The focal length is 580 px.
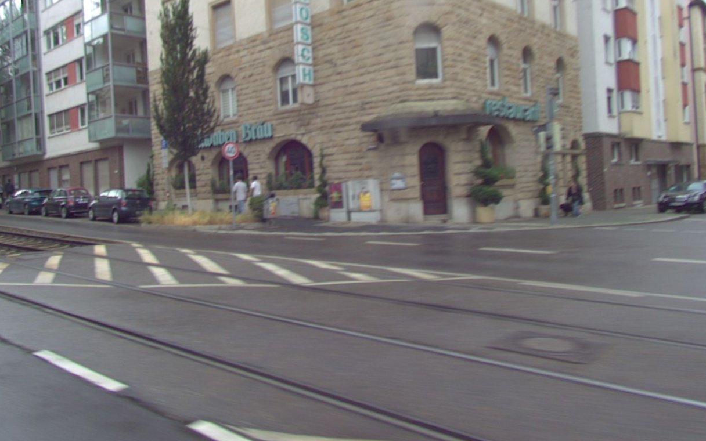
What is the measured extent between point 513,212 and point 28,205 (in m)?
24.2

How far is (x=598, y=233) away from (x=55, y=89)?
35078mm

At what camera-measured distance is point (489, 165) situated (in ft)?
65.2

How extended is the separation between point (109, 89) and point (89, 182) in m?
6.91

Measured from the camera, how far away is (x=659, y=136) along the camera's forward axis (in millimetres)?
41620

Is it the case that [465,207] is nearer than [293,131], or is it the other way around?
[465,207]

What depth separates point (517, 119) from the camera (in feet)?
77.5

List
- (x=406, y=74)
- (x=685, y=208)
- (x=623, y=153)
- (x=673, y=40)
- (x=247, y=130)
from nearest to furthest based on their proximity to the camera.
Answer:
(x=406, y=74) < (x=247, y=130) < (x=685, y=208) < (x=623, y=153) < (x=673, y=40)

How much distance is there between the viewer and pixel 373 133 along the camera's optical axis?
20.6 metres

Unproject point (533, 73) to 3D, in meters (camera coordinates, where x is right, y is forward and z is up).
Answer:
(7.52, 25.34, 6.05)

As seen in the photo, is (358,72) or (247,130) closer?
(358,72)

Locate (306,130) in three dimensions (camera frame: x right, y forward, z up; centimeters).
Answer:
(-184, 2249, 341)

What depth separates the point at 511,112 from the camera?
22.8 m

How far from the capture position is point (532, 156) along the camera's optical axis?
24.7 meters

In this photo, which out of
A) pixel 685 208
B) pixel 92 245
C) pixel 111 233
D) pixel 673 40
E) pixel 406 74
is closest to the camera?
pixel 92 245

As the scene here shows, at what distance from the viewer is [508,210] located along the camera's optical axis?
76.2ft

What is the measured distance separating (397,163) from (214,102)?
1048cm

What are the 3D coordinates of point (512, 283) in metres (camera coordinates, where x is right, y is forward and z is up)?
(2.20, 8.56, -0.84)

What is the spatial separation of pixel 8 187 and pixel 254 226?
28.6m

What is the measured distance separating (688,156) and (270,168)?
37.4m

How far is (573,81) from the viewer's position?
94.5ft

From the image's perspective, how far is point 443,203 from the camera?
20531 millimetres

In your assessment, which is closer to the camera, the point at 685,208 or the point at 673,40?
the point at 685,208
